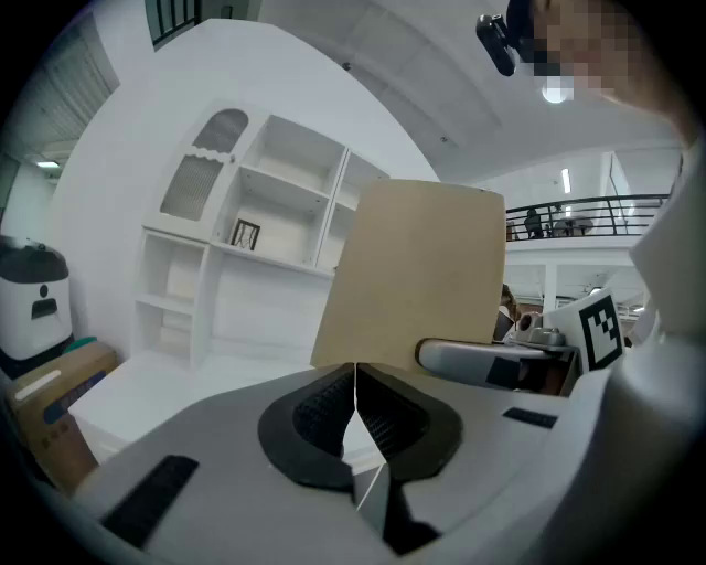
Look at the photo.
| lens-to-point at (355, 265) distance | 15.9 cm |
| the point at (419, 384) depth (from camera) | 7.6 cm |
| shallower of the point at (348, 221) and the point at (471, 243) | the point at (471, 243) |
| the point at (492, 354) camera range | 8.9 cm |
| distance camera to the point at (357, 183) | 96.7 cm |
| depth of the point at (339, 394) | 8.5 cm |
